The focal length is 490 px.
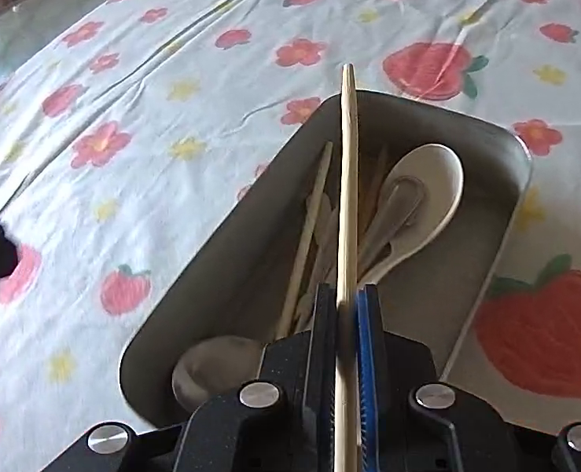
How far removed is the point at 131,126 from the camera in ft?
1.24

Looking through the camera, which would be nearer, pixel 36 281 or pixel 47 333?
pixel 47 333

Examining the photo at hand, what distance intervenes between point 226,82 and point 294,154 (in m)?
0.17

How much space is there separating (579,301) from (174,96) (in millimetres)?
337

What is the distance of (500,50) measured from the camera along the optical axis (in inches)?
13.83

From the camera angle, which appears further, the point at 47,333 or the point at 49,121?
the point at 49,121

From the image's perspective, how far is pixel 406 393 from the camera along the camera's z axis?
85mm

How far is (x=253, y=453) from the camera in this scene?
0.08m

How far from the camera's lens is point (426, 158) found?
258 millimetres

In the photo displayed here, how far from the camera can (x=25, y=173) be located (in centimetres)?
37.0

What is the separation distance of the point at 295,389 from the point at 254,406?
0.01 m

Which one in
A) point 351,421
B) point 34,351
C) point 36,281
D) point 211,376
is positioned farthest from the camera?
point 36,281

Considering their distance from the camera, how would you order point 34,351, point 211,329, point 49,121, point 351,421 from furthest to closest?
point 49,121 > point 34,351 > point 211,329 > point 351,421

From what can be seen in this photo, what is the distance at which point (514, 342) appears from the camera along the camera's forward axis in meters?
0.22

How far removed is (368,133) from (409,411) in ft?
0.72

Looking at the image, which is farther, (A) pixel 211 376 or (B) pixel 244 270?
(B) pixel 244 270

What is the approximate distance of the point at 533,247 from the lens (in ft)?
0.81

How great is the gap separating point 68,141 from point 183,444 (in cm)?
37.3

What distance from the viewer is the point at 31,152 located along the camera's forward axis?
0.39m

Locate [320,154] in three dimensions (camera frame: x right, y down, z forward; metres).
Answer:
(0.017, -0.047, 0.275)

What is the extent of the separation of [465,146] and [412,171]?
0.108 feet

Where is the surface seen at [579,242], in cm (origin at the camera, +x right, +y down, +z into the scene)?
(16.2, 0.7, 24.0)

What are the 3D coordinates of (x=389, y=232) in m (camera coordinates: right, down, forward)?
(0.053, -0.001, 0.257)
